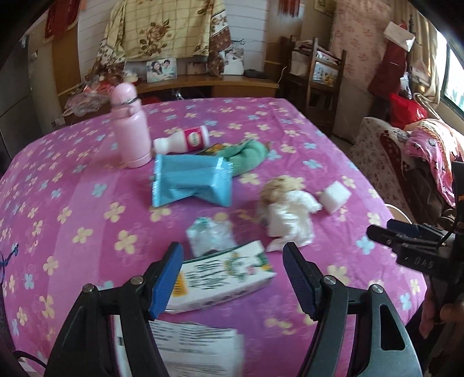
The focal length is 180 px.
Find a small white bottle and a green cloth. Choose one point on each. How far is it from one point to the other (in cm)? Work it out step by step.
Small white bottle: at (183, 142), depth ≈ 33.4 cm
Green cloth: at (246, 158), depth ≈ 30.5 cm
Difference across the image ≈ 12.9 cm
Depth difference = 33.4 − 30.5 = 2.9 cm
Total distance = √(difference across the image² + depth difference²) = √(12.9² + 2.9²) = 13.2 cm
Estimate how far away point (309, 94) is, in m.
1.158
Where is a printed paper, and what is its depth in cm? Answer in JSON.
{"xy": [197, 348], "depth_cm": 12.0}
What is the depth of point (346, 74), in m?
1.081
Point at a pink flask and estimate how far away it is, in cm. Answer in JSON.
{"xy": [129, 128], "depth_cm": 25.9}
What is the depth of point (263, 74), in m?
1.352
